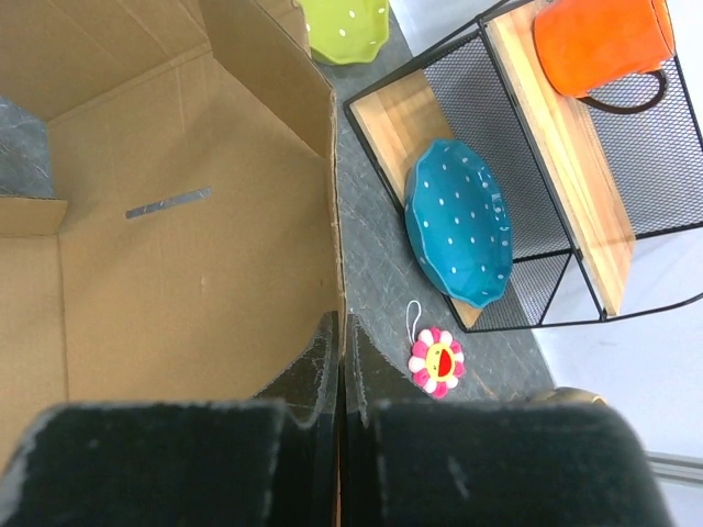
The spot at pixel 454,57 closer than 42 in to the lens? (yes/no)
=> Yes
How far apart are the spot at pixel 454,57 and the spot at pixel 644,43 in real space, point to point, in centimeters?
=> Just about 21.7 cm.
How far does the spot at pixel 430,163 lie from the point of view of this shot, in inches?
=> It's 18.9 in away.
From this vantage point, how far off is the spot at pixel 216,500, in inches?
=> 1.2 in from the camera.
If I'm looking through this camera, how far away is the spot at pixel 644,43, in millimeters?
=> About 328 mm from the camera.
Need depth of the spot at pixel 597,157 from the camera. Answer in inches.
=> I'd estimate 17.5 in.
